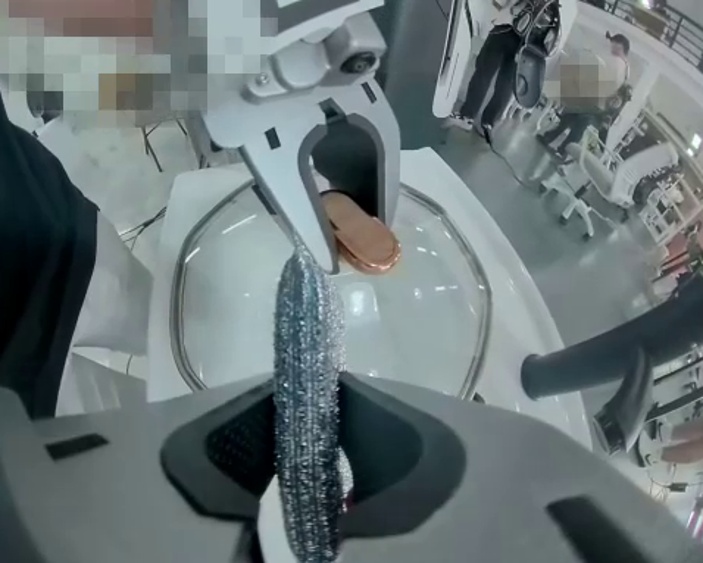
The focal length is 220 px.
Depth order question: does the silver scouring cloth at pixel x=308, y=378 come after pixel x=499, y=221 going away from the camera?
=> No
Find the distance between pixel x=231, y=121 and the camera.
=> About 7.3 cm
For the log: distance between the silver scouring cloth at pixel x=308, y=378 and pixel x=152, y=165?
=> About 212.4 cm
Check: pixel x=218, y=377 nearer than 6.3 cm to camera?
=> No
